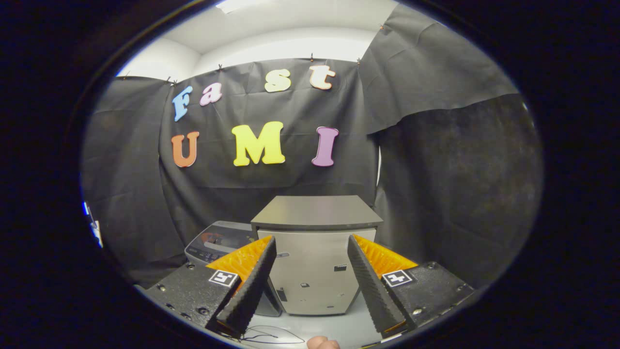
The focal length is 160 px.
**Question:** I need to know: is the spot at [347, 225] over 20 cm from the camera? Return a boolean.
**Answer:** true

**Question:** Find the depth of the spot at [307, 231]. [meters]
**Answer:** 0.455 m

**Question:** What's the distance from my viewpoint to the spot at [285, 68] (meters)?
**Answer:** 0.938 m

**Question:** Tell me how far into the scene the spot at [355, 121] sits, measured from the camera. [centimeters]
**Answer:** 100.9 cm

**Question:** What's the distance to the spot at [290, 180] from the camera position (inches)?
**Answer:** 41.4 in

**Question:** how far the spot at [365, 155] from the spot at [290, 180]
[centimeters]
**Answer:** 54.5 cm

